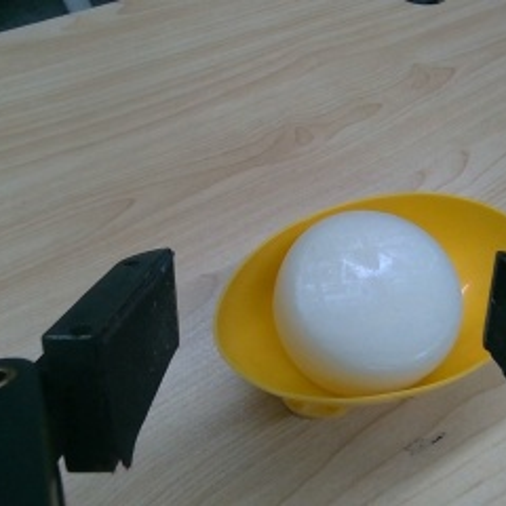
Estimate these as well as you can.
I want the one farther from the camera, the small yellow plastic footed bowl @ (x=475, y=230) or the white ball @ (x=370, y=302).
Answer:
The small yellow plastic footed bowl.
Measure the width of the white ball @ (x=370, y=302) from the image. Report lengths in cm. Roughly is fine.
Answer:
6 centimetres.
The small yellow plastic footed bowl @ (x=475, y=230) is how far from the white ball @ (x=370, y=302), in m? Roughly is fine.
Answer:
0.07 metres.
